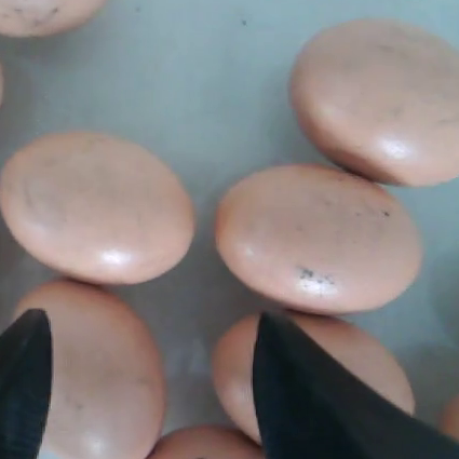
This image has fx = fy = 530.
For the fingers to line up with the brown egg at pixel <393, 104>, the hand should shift 61 mm to the right.
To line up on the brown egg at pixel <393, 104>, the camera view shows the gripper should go up.
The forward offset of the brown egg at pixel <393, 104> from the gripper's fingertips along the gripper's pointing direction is 36 mm.
